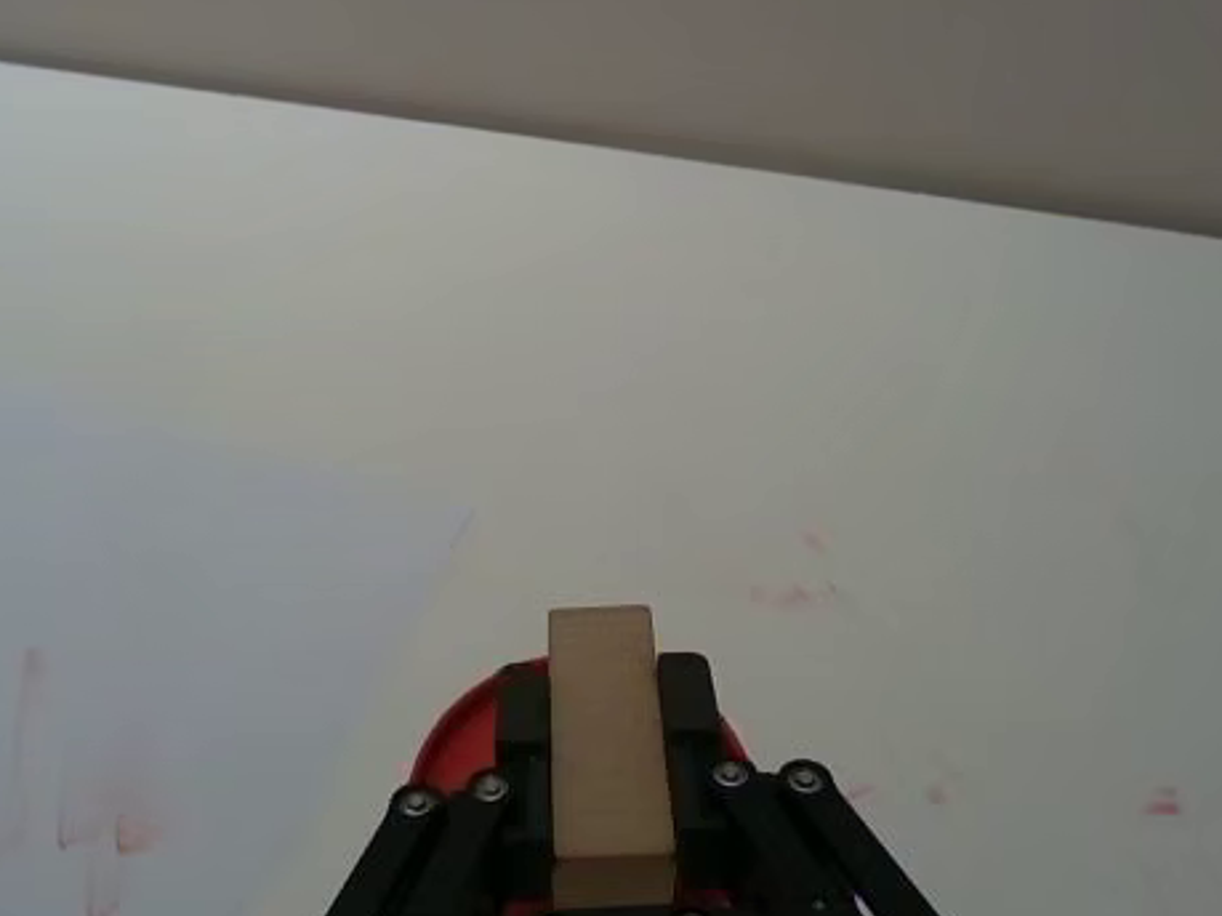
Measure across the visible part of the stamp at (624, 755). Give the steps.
Real span ≈ 1.6 cm
Edges: (553, 757), (665, 754)
Apparent span = √((665 - 553)² + (757 - 754)²) = 112 px
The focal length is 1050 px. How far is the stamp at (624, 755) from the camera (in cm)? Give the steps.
Distance = focal length × real span / apparent span = 1050 × 1.6 / 112 = 15.0 cm
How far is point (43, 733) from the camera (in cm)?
21.1
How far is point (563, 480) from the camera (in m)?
0.26
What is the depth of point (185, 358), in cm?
29.1
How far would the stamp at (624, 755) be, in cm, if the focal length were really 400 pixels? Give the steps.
Distance = focal length × real span / apparent span = 400 × 1.6 / 112 = 5.7 cm
